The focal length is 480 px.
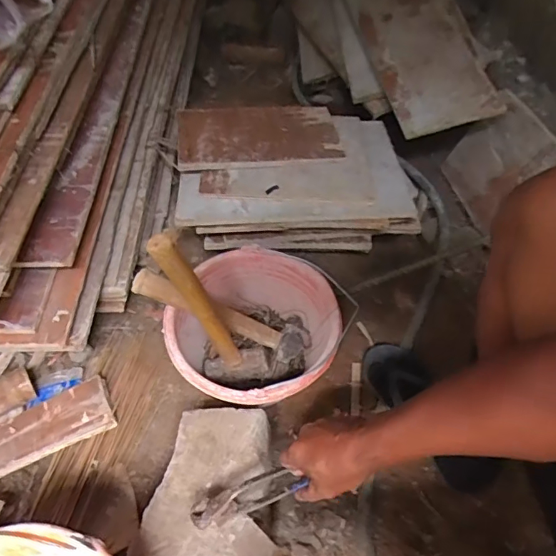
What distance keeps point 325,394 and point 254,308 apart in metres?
0.193

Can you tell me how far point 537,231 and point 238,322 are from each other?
44.5cm

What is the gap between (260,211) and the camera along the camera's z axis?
0.845 meters

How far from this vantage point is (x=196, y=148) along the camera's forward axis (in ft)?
2.988

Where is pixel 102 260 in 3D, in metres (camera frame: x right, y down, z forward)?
(-0.314, -0.032, 0.859)

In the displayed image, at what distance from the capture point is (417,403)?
431 mm

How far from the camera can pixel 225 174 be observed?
0.894 m

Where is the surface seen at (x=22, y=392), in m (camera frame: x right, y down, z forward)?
(-0.422, 0.189, 0.792)

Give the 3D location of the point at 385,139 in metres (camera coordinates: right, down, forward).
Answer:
(0.227, -0.293, 1.016)

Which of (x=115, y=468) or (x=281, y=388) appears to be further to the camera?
(x=115, y=468)

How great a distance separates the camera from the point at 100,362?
0.854m

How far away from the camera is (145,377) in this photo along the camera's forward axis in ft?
2.709

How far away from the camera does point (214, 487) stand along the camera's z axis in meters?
0.615

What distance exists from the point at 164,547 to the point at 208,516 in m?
0.091

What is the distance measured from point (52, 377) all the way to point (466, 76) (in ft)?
3.333

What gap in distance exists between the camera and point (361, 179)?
35.89 inches

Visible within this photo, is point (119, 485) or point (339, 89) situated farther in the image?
point (339, 89)

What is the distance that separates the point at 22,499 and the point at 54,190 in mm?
504

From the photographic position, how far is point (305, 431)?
54.2 cm

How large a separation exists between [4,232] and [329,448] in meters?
0.543

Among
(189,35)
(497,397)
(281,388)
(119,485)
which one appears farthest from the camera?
(189,35)

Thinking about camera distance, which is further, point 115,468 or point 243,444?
point 115,468

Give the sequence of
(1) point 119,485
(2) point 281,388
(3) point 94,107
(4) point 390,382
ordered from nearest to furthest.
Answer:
(2) point 281,388, (1) point 119,485, (4) point 390,382, (3) point 94,107
